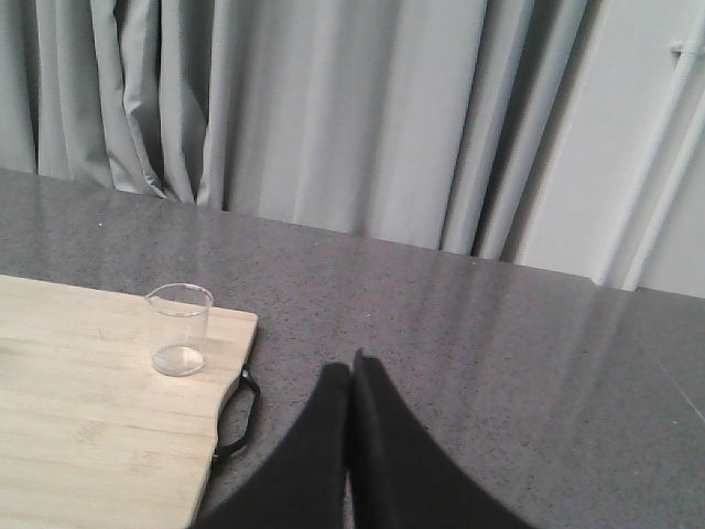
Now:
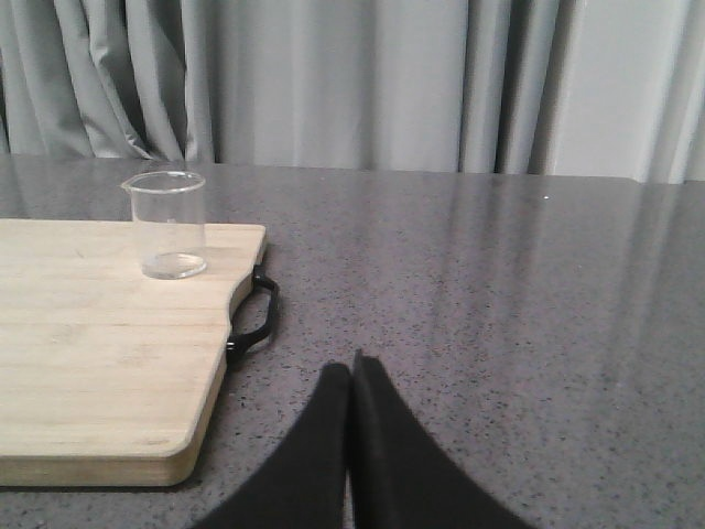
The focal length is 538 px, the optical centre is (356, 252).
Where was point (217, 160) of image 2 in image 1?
[224, 207]
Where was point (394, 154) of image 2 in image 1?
[385, 224]
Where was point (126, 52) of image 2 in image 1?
[155, 107]
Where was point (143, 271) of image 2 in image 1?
[153, 364]
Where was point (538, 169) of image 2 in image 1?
[510, 257]
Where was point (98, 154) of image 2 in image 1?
[118, 187]
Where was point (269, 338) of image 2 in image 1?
[246, 446]
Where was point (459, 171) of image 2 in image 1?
[440, 249]
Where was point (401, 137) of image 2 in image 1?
[393, 210]
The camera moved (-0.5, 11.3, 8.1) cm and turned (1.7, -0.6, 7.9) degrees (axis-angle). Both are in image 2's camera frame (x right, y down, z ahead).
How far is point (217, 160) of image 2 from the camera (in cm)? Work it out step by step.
Match in image 1: (224, 207)
Lens distortion: small
Corrected for the turn = (224, 207) rotated by (-1.7, 0.6, -7.9) degrees = (226, 241)
Shift in y = 241 - 160 = 81 px
Pixels from centre = 241 - 252 = -11 px
Depth = (focal length * move down - pixels from centre * move ahead) / shift = (538 * 11.3 - (-11) * 8.1) / 81 = (6079.4 - (-89.1)) / 81 = 6168.5 / 81 = 76.2 cm
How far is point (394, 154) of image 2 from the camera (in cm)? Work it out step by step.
Match in image 1: (385, 224)
Lens distortion: small
Corrected for the turn = (385, 224) rotated by (-1.7, 0.6, -7.9) degrees = (388, 236)
Shift in y = 236 - 154 = 82 px
Pixels from centre = 236 - 252 = -16 px
Depth = (focal length * move down - pixels from centre * move ahead) / shift = (538 * 11.3 - (-16) * 8.1) / 82 = (6079.4 - (-129.6)) / 82 = 6209 / 82 = 75.7 cm
